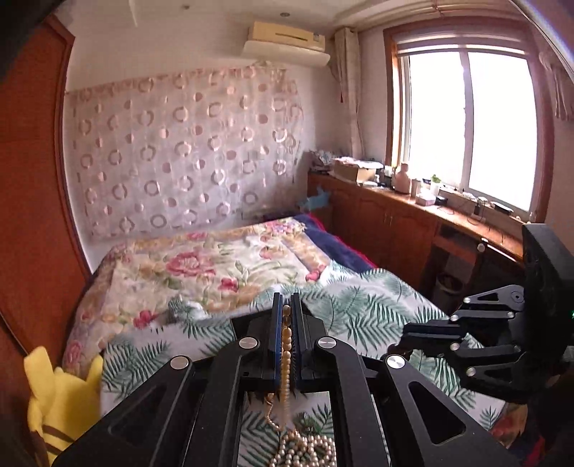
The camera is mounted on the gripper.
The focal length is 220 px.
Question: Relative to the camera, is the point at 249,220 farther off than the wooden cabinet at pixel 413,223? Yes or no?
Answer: Yes

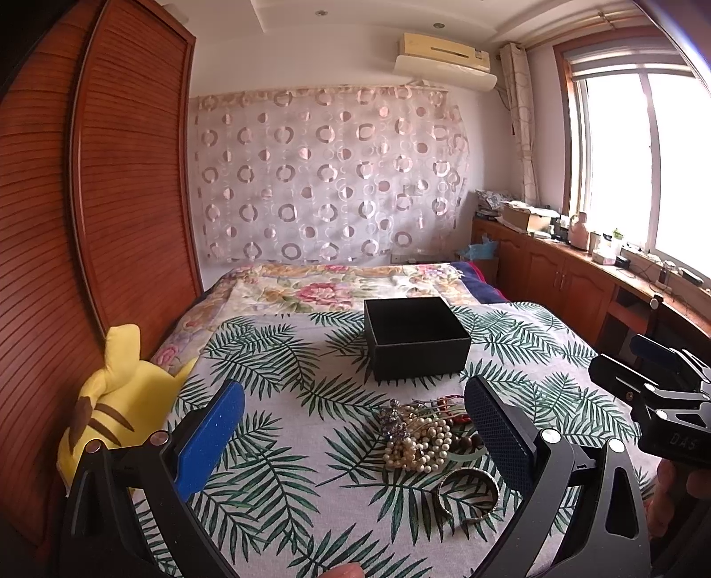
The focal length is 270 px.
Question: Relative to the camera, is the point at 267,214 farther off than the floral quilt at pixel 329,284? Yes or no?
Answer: Yes

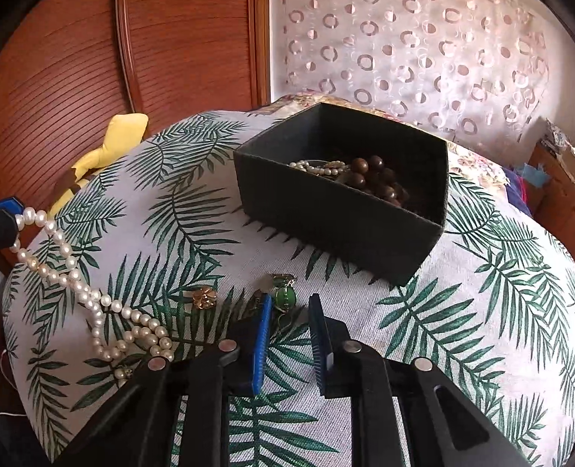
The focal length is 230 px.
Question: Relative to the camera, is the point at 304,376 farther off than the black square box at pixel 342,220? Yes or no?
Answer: No

